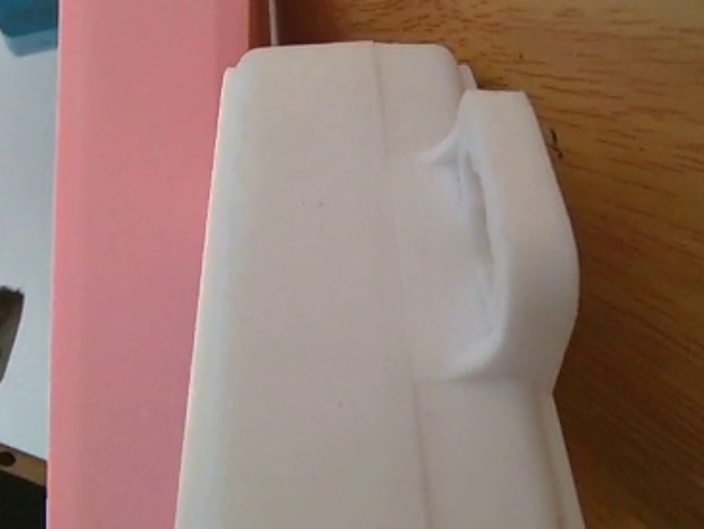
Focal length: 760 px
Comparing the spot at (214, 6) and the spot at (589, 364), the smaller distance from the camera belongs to the spot at (589, 364).
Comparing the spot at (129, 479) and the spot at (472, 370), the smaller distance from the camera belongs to the spot at (472, 370).
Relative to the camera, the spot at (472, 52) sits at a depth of 4 inches.
